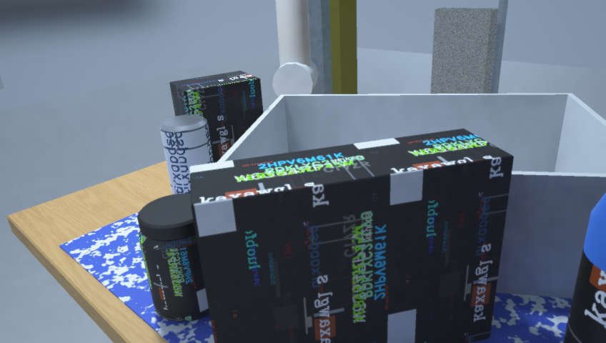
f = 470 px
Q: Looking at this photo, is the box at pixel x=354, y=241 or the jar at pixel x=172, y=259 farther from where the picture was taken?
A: The jar
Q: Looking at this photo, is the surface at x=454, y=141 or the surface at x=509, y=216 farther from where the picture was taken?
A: The surface at x=509, y=216
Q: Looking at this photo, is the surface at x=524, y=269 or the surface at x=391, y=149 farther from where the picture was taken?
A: The surface at x=524, y=269
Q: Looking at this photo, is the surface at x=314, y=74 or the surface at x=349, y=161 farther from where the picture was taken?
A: The surface at x=314, y=74
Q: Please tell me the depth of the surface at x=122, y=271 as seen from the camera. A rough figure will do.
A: 499 millimeters
